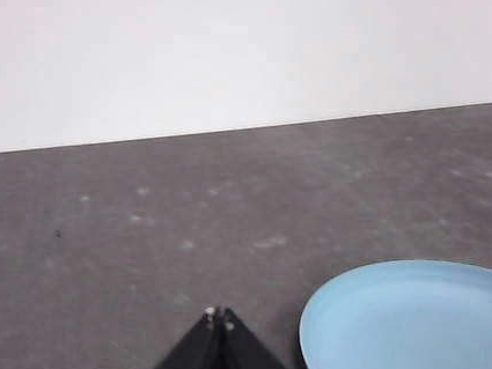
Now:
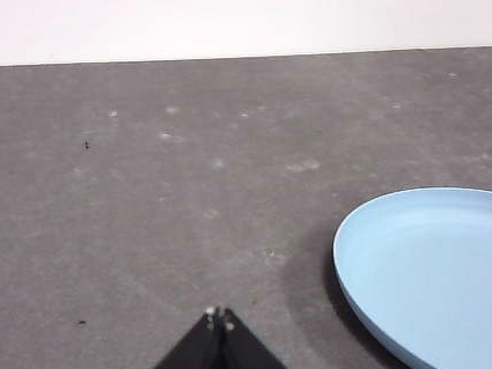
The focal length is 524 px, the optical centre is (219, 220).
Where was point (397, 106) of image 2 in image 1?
[358, 175]
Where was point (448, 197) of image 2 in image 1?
[408, 269]
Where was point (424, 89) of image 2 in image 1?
[383, 155]
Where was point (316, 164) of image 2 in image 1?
[282, 240]
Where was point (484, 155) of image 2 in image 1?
[442, 220]
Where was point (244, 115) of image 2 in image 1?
[213, 192]
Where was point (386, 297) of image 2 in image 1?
out of view
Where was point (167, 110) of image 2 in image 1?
[138, 191]
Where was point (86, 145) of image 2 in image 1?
[58, 234]
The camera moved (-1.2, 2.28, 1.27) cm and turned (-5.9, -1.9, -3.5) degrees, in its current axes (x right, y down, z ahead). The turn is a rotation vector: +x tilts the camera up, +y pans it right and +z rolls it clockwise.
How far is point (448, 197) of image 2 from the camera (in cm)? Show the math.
Same point in image 1: (408, 269)
Lens distortion: small
Corrected for the turn = (408, 269) rotated by (5.9, 1.9, 3.5) degrees = (425, 227)
Parallax in y = 227 - 197 = 30 px
Pixels from centre = 227 - 220 = 7 px
Depth = (focal length × move down - pixels from centre × move ahead) / parallax = (524 × 2.28 - 7 × 1.27) / 30 = (1194.72 - 8.89) / 30 = 1185.83 / 30 = 39.5 cm
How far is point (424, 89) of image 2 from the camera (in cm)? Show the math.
Same point in image 1: (383, 155)
Lens distortion: small
Corrected for the turn = (383, 155) rotated by (5.9, 1.9, 3.5) degrees = (411, 109)
Parallax in y = 109 - 89 = 20 px
Pixels from centre = 109 - 220 = -111 px
Depth = (focal length × move down - pixels from centre × move ahead) / parallax = (524 × 2.28 - (-111) × 1.27) / 20 = (1194.72 - (-140.97)) / 20 = 1335.69 / 20 = 66.8 cm
